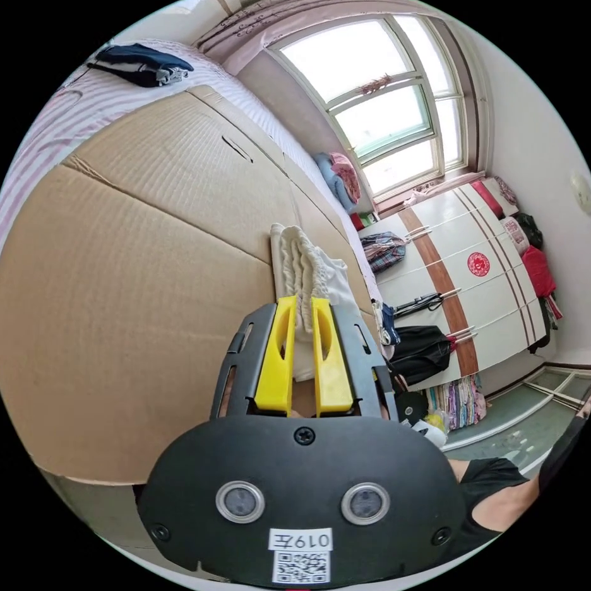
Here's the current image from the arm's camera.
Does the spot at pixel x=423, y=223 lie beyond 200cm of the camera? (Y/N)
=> Y
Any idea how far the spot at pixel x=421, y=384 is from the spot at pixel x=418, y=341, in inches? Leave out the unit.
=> 26.3
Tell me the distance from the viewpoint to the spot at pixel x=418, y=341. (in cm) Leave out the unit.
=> 212.8
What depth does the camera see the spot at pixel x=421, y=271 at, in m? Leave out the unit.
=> 2.478
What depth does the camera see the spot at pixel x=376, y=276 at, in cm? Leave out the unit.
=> 292.5
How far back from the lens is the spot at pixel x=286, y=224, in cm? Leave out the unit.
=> 54.7
